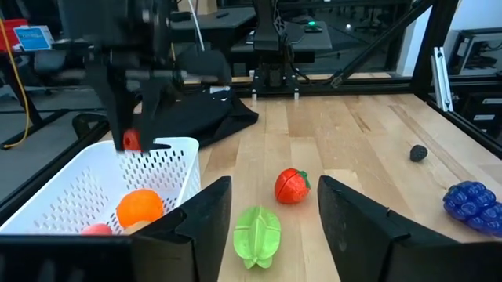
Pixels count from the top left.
Input: In the wrist-mounted camera's frame, is an up or a down shift needed to point at the orange ball seen at (140, 206)?
A: up
B: down
Output: B: down
Input: In the wrist-mounted camera's frame, is an up or a down shift needed to point at the light green fruit seen at (256, 231)?
A: up
B: down
Output: B: down
Input: How far must I push the gripper forward so the fingertips line up with the light green fruit seen at (256, 231)?
A: 0.113 meters
B: 0.174 meters
Output: A: 0.113 meters
Input: to reach the orange ball seen at (140, 206) do the jaws go right?
A: No
B: Yes
Output: A: No
Input: Along the gripper's forward direction, how far do the fingertips have left to the orange ball seen at (140, 206)?
A: 0.155 meters
B: 0.097 meters
Output: A: 0.155 meters
